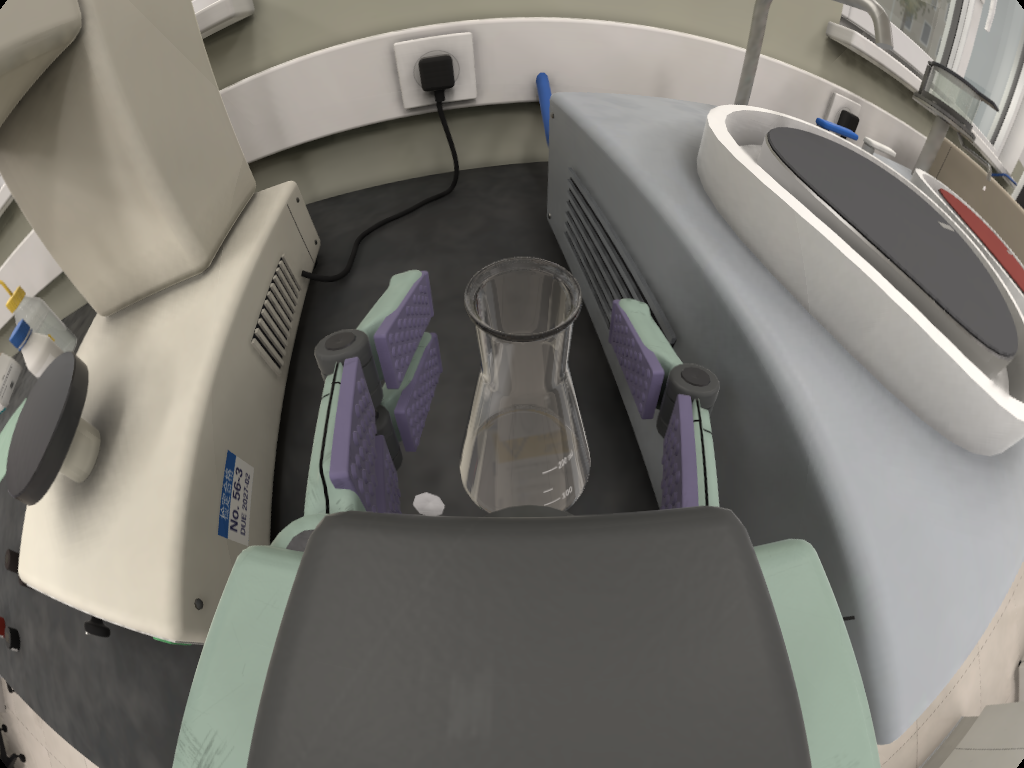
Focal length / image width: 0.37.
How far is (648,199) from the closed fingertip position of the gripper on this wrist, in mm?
95

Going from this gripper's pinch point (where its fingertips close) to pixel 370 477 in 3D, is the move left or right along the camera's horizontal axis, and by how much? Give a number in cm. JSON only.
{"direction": "left", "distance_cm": 3.3}

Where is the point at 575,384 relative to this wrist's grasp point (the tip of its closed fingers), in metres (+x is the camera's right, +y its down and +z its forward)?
(0.042, 0.015, 0.140)

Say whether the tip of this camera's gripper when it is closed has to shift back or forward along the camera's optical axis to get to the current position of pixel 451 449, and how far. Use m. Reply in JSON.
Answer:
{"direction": "forward", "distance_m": 0.116}

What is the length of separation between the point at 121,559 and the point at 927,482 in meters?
0.342

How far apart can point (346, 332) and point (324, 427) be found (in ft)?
0.116

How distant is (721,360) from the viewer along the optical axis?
0.127 m

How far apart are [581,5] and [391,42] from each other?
228 millimetres

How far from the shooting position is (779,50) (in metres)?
0.313

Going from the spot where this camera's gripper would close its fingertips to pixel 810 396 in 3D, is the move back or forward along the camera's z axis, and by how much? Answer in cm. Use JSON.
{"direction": "back", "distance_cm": 4.2}

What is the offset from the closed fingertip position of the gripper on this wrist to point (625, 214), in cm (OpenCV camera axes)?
(5.6, -7.5, 5.1)

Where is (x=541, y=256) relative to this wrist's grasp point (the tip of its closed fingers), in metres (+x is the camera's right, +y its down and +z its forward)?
(0.024, -0.107, 0.220)

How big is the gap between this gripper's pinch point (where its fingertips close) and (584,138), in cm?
16.8

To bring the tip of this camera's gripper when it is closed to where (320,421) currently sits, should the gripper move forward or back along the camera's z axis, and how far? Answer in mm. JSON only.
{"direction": "back", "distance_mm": 58}

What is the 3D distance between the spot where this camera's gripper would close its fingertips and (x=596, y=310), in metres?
0.150

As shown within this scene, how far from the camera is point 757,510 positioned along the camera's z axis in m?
0.111

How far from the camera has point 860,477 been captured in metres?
0.075

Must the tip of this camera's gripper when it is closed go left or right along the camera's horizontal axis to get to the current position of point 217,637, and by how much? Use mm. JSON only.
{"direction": "left", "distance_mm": 40}

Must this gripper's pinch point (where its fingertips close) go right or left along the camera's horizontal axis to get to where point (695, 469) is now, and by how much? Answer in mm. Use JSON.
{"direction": "right", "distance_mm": 34}

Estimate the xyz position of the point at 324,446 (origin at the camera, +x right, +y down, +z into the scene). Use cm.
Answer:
(-3.4, 1.1, 6.3)
